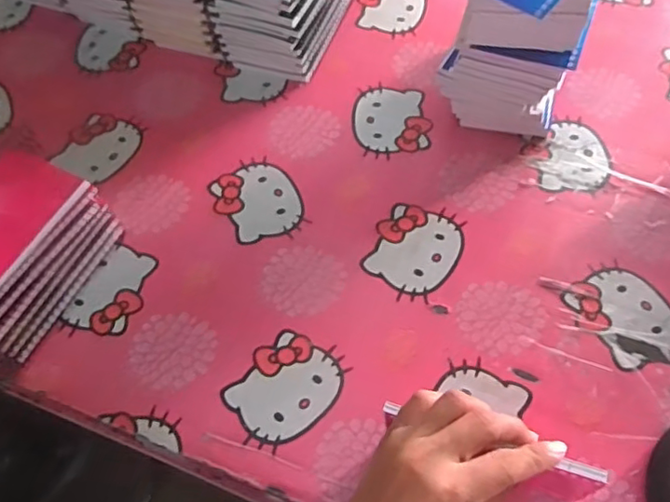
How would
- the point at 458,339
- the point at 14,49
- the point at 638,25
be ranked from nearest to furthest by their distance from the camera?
the point at 458,339
the point at 638,25
the point at 14,49

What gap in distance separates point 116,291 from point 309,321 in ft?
0.535

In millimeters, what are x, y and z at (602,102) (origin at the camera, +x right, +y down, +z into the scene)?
(253, -139, 544)

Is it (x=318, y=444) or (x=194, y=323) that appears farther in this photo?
(x=194, y=323)

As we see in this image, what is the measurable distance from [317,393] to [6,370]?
0.764 feet

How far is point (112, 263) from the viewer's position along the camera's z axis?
1.715 ft

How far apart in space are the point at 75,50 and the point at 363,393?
487mm

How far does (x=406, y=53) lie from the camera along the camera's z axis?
0.606 m

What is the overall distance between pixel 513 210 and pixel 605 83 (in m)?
0.174

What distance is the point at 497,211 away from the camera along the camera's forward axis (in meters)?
0.502

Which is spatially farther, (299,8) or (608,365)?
(299,8)

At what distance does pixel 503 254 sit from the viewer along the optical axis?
480 millimetres

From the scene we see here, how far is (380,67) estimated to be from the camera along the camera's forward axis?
23.55 inches

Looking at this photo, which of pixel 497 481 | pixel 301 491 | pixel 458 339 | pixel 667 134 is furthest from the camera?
pixel 667 134

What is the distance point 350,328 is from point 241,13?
1.029 ft

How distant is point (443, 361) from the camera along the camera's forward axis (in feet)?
1.449

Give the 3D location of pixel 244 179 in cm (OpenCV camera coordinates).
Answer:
(-7.9, -6.4, 55.1)

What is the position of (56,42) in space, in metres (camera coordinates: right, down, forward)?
(-0.294, -0.222, 0.680)

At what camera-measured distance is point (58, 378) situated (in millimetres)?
476

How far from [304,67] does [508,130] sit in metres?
0.207

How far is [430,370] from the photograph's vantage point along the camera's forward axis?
0.440 m

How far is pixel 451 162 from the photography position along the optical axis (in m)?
0.532
